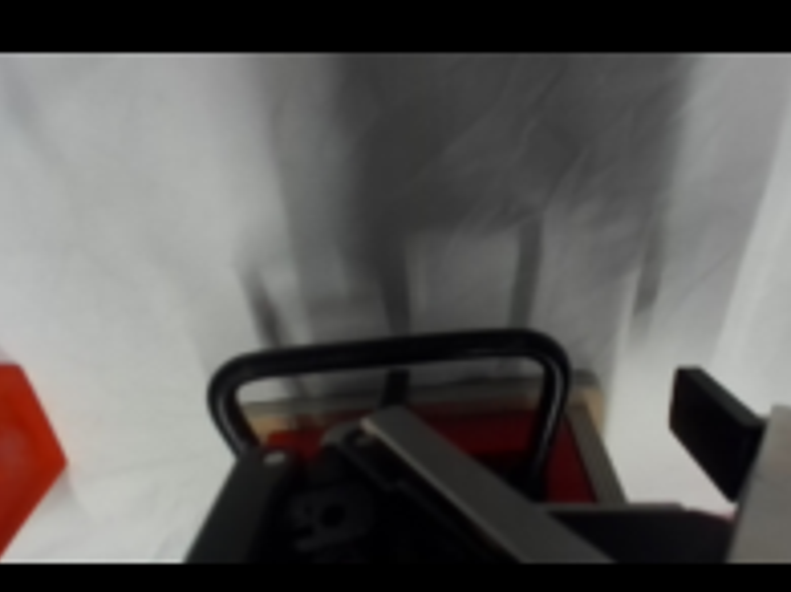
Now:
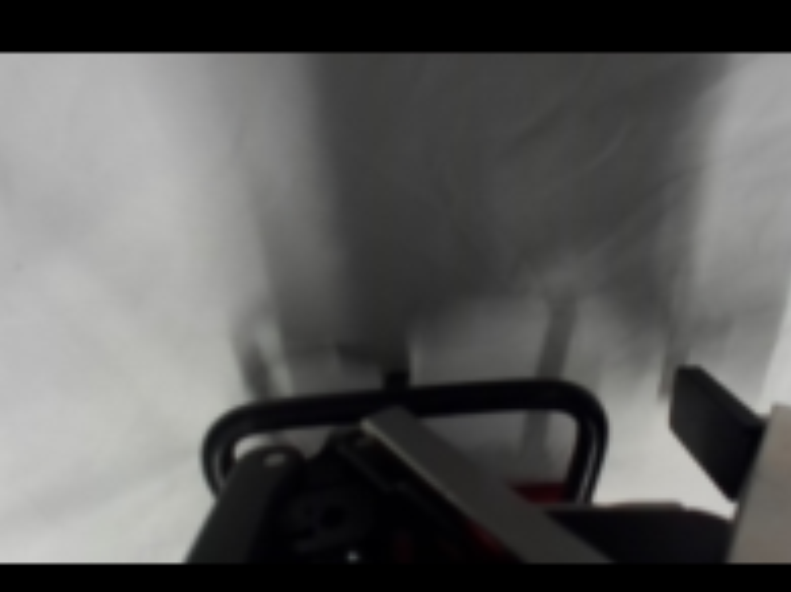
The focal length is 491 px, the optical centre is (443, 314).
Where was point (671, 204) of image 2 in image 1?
out of view
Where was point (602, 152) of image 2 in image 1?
out of view
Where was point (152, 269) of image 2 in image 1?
out of view
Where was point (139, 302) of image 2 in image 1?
out of view
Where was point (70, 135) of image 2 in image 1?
out of view
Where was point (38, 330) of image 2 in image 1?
out of view
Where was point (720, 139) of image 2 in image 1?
out of view
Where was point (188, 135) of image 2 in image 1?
out of view
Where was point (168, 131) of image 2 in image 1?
out of view
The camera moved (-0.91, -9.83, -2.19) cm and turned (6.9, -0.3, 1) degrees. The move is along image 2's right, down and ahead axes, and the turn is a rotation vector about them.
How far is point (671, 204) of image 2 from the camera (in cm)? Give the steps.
Match in image 1: out of view, so can't triangulate
Depth ≈ 14.1 cm
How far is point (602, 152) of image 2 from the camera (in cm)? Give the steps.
Match in image 1: out of view, so can't triangulate
Depth ≈ 13.3 cm
